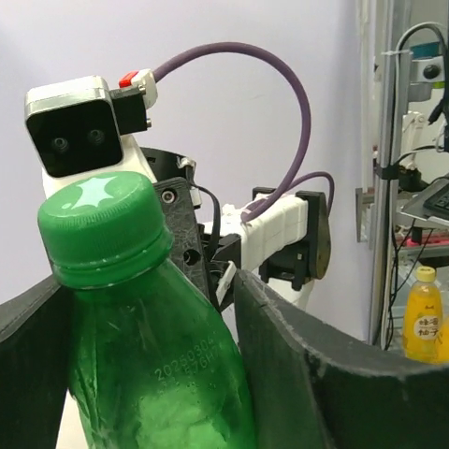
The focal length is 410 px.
Operator: Tell me how wide the green cap at (104, 233) is. I need it in millimetres.
Robot: 32mm
Operator: Find the depth of the green cap at (104, 233). I need it in millimetres.
Robot: 101mm
